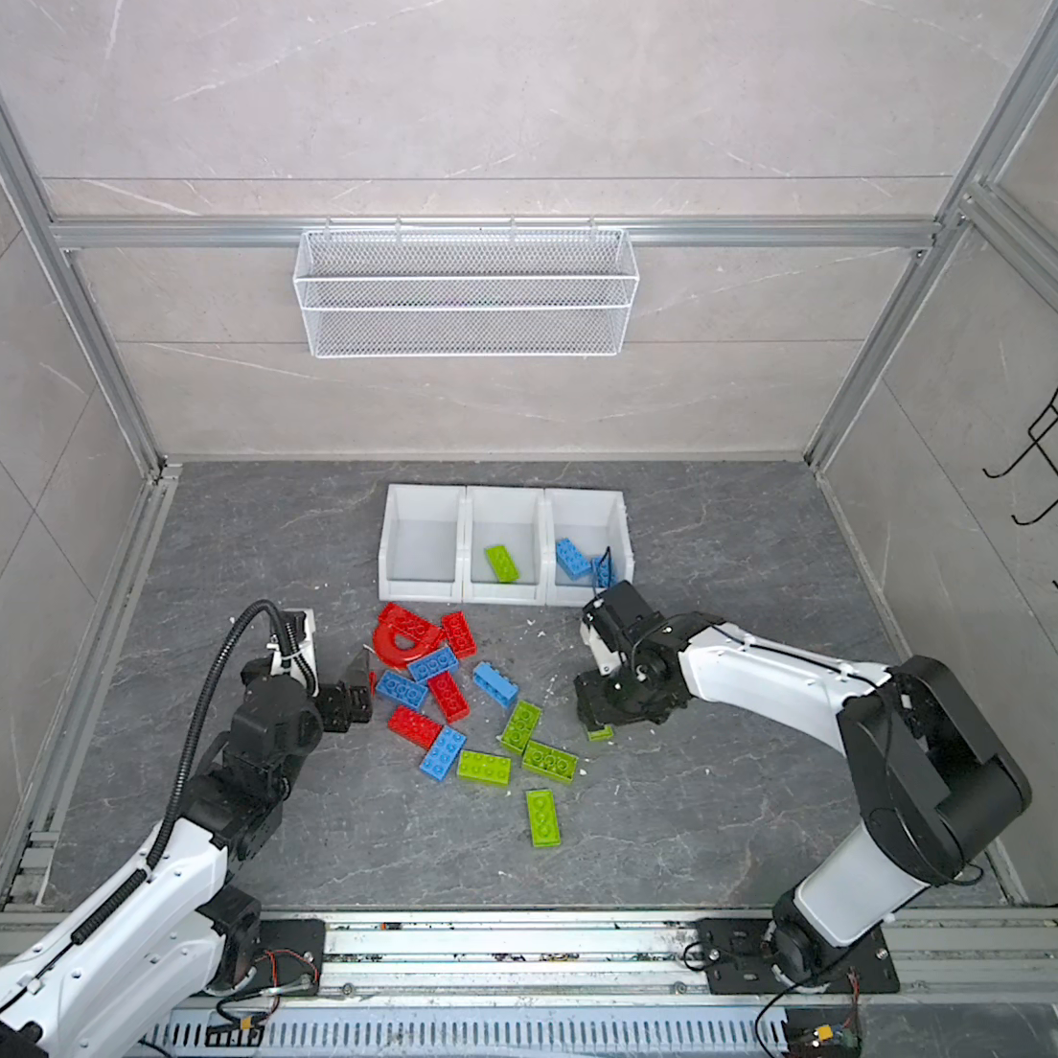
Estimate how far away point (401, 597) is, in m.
1.04
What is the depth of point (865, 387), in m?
1.12
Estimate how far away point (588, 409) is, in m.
1.20
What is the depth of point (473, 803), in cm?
86.0
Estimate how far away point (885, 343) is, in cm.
106.0
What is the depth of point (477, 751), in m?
0.89
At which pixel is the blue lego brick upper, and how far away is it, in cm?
(440, 661), 95.8 cm
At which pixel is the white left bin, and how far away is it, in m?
(421, 557), 1.088 m
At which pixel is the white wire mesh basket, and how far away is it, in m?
(576, 301), 0.898 m
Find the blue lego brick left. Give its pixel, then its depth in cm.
(402, 691), 93.3 cm
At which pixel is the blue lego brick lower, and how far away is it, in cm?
(439, 757), 88.1 cm
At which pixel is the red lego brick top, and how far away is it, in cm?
(456, 626), 99.9 cm
